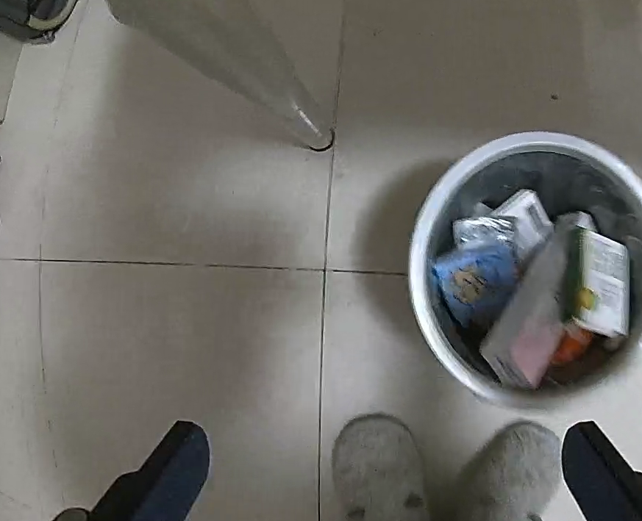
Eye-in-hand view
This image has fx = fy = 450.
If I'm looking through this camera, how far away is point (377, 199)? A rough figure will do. ~50 centimeters
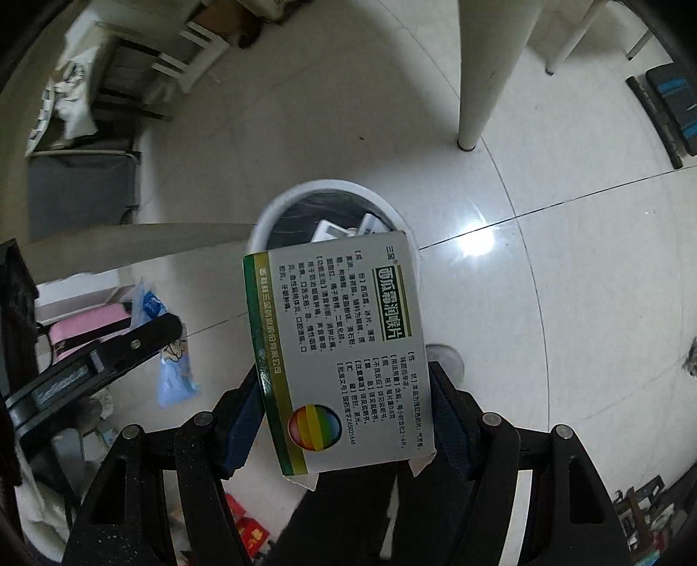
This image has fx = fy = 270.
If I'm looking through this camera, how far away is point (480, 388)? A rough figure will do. ~58 centimeters
